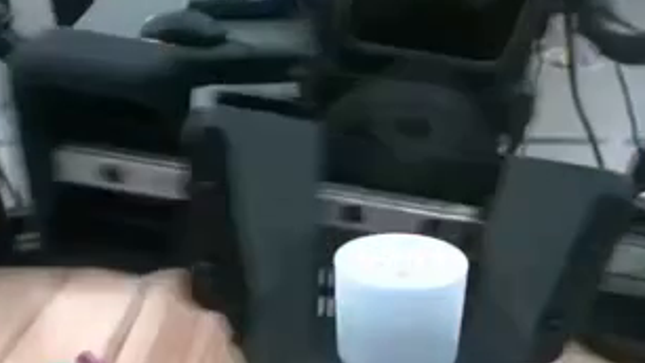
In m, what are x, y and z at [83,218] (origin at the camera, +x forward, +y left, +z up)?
(0.187, 0.065, -0.010)

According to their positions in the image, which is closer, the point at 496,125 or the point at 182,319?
the point at 496,125

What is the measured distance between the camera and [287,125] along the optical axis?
0.486ft

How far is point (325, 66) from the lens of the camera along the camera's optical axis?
0.552 ft

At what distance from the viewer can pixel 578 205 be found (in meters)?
0.142

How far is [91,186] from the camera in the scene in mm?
175

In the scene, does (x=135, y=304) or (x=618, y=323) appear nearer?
(x=618, y=323)

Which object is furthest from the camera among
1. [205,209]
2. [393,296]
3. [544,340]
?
[205,209]

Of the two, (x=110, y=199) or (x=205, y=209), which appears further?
(x=110, y=199)

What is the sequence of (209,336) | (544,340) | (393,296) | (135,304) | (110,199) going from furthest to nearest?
(135,304) → (209,336) → (110,199) → (544,340) → (393,296)

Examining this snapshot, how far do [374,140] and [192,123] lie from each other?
45 millimetres

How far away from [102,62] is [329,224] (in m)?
0.064

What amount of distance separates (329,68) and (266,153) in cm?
3.4

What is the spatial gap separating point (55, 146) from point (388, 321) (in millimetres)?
115

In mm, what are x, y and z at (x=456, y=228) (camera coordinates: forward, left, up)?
(164, -32, -12)

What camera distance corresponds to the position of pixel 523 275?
13.7cm

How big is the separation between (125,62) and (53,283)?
0.433m

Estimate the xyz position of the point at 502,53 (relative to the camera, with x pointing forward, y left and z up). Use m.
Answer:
(0.162, -0.042, 0.029)

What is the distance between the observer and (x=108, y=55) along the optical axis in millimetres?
160

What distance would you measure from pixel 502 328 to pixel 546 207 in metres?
0.029

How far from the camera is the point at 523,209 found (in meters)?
0.143

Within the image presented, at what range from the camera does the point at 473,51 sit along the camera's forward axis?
0.164 metres

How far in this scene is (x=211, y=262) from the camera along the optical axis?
160mm
